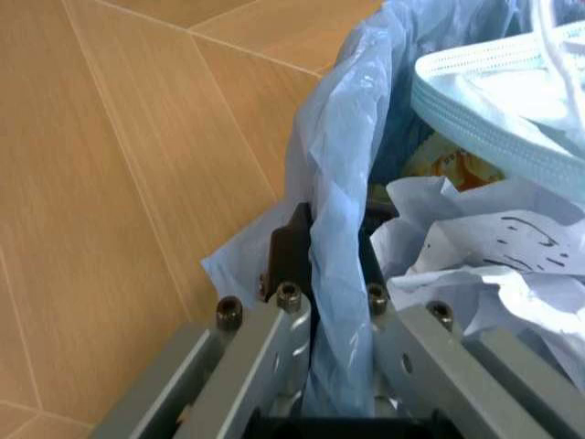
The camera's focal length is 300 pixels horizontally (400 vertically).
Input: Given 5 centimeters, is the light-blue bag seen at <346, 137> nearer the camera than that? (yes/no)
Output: no
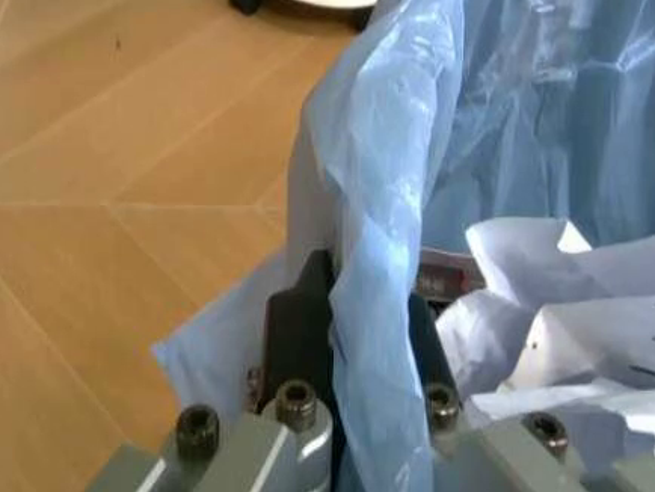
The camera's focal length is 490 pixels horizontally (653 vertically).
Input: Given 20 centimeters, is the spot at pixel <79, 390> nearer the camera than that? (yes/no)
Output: no
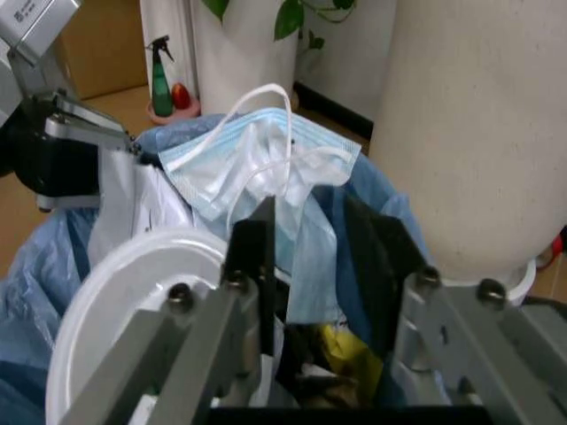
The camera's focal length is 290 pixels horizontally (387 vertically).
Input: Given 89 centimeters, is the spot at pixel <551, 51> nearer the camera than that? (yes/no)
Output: yes
